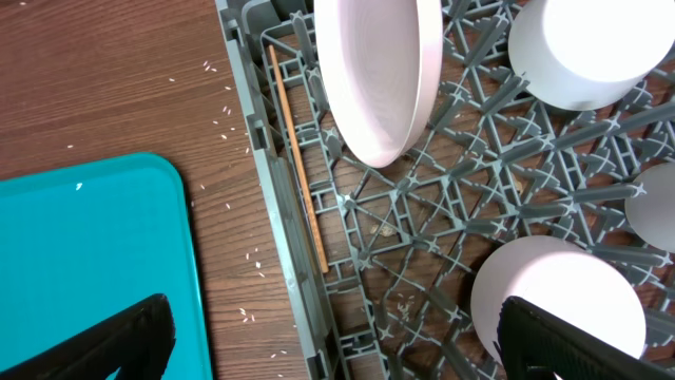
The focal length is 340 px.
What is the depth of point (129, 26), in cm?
40.1
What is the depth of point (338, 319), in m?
0.341
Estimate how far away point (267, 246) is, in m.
0.361
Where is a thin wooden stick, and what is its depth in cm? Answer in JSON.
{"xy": [272, 54], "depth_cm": 35.9}
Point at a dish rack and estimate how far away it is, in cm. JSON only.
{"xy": [519, 168], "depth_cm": 33.0}
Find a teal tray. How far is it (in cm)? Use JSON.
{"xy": [97, 251], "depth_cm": 37.4}
